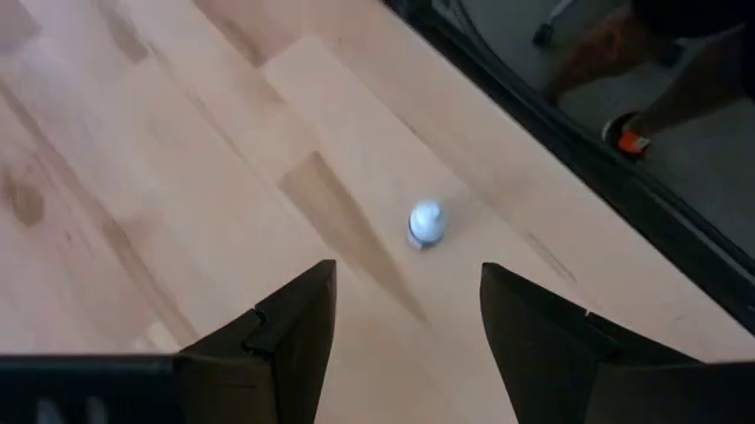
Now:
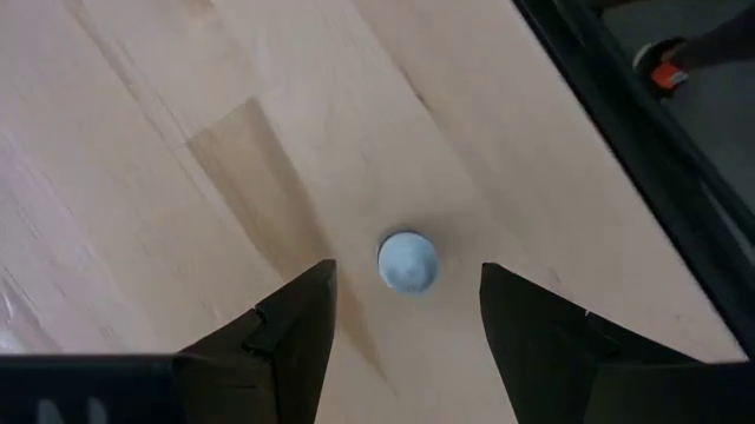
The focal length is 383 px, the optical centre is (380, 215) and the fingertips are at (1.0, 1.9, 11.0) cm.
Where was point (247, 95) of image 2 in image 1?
[311, 150]
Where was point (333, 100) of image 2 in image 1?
[367, 148]
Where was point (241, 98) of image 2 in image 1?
[307, 151]
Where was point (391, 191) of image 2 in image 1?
[413, 200]
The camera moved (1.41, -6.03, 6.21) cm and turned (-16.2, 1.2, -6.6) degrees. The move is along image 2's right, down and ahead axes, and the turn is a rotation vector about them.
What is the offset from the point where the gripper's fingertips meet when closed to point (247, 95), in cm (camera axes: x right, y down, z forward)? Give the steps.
In image 1: (311, 150)
Lens distortion: small
With the camera's turn undone = (311, 150) rotated by (16.2, -1.2, 6.6) degrees = (311, 20)
Parallax in y = 20 - 95 = -75 px
Pixels from centre = 20 - 215 = -195 px
Depth = (focal length * move down - pixels from centre * move ahead) / parallax = (383 * (-6.03) - (-195) * 6.21) / (-75) = (-2309.49 - (-1210.95)) / (-75) = -1098.54 / (-75) = 14.6 cm
Right of the camera = (x - centre x) * depth / focal length = (247 - 380) * 14.6 / 383 = -5.1 cm
Down from the camera = (y - centre y) * depth / focal length = (95 - 215) * 14.6 / 383 = -4.6 cm
Offset = (right, down, depth) - fingertips = (-5.1, -4.6, 14.6) - (1.0, 1.9, 11.0) = (-6.1, -6.5, 3.6) cm
If I closed now, would that point be between the fingertips? no
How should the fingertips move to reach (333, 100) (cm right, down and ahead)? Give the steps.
In image 1: (367, 148)
Lens distortion: small
With the camera's turn undone = (367, 148) rotated by (16.2, -1.2, 6.6) degrees = (373, 26)
Parallax in y = 26 - 100 = -74 px
Pixels from centre = 26 - 215 = -189 px
Depth = (focal length * move down - pixels from centre * move ahead) / parallax = (383 * (-6.03) - (-189) * 6.21) / (-74) = (-2309.49 - (-1173.69)) / (-74) = -1135.8 / (-74) = 15.3 cm
Right of the camera = (x - centre x) * depth / focal length = (333 - 380) * 15.3 / 383 = -1.9 cm
Down from the camera = (y - centre y) * depth / focal length = (100 - 215) * 15.3 / 383 = -4.6 cm
Offset = (right, down, depth) - fingertips = (-1.9, -4.6, 15.3) - (1.0, 1.9, 11.0) = (-2.9, -6.5, 4.3) cm
If I closed now, would that point be between the fingertips? no
